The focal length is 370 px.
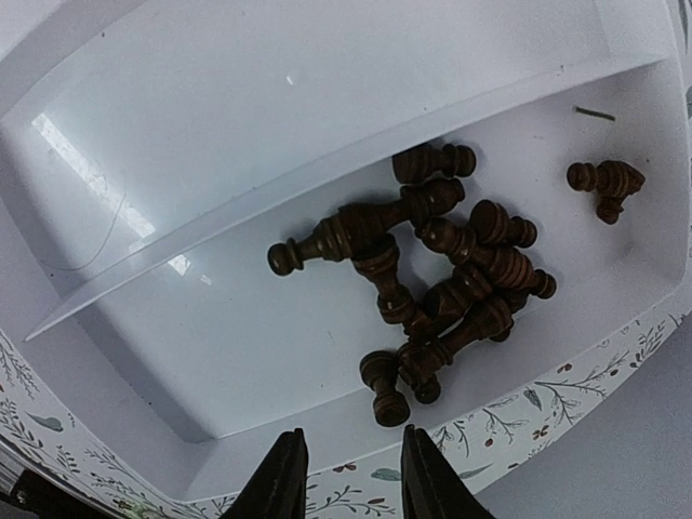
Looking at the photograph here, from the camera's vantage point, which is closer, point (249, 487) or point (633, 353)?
point (249, 487)

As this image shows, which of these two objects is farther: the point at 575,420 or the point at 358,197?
the point at 575,420

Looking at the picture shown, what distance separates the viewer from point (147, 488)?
0.598 ft

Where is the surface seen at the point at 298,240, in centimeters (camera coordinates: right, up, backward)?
(-1.7, 0.6, -12.9)

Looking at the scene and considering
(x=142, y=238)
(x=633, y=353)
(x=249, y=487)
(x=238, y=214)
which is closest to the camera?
(x=249, y=487)

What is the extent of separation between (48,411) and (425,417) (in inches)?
8.06

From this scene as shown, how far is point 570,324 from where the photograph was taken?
0.139 metres

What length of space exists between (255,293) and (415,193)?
0.069 meters

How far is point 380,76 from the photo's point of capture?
0.110 meters

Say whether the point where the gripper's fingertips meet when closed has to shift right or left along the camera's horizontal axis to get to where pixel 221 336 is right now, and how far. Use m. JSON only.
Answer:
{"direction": "left", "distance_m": 0.053}

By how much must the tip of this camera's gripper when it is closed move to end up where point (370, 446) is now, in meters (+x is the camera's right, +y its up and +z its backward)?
(0.007, -0.022, -0.039)

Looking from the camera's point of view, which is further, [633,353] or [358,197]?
[633,353]

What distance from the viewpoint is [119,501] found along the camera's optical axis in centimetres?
18.8

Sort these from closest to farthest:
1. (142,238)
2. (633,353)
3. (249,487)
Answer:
(249,487)
(142,238)
(633,353)

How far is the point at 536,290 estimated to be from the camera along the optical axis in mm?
137

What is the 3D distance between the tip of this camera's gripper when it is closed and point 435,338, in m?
0.059

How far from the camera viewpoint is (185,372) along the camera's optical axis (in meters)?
0.146

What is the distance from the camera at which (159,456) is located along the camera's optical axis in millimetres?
140

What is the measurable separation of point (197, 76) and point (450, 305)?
11.9cm

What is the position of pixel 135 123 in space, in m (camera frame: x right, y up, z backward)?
(-0.072, 0.045, -0.105)

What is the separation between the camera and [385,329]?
14.9 cm

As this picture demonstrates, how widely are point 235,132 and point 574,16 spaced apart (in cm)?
13.9

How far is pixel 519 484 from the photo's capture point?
221mm

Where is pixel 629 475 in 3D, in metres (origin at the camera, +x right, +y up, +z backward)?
(0.203, -0.157, -0.179)

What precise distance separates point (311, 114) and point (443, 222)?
57 millimetres

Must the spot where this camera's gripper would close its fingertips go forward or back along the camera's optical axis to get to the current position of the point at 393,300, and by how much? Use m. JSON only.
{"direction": "forward", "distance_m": 0.039}

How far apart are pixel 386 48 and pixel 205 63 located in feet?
0.193
